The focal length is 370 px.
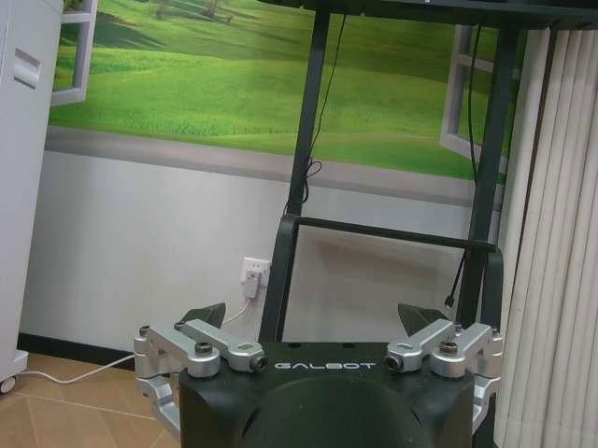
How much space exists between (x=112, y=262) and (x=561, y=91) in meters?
1.439

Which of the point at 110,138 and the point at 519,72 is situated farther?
the point at 110,138

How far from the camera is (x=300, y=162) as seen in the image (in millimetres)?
1049

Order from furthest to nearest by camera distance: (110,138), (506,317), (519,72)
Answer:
(110,138) > (519,72) > (506,317)

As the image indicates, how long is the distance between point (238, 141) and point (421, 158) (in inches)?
23.05

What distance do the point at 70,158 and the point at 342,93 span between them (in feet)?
3.045

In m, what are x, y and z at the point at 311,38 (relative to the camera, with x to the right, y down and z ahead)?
(0.050, -0.545, 1.051)

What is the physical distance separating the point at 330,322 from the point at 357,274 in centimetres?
17.7

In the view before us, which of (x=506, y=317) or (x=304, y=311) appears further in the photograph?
(x=304, y=311)

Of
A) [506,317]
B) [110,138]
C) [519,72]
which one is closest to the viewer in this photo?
[506,317]

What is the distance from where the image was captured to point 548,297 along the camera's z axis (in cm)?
98.5

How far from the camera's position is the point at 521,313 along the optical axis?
991mm

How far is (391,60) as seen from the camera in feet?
3.772

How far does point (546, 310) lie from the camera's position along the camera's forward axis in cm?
98.5

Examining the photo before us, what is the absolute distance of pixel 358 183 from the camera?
116.4cm

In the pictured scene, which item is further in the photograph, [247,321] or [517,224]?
[247,321]

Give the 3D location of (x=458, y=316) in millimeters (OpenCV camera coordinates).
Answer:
(466, 255, 1035)

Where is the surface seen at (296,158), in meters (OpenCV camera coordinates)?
(0.007, -0.199, 1.053)

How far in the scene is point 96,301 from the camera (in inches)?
48.34

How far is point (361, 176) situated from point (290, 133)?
0.876ft

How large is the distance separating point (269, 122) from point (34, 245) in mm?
900

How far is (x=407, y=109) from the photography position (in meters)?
1.149

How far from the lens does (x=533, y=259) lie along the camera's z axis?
0.988 meters
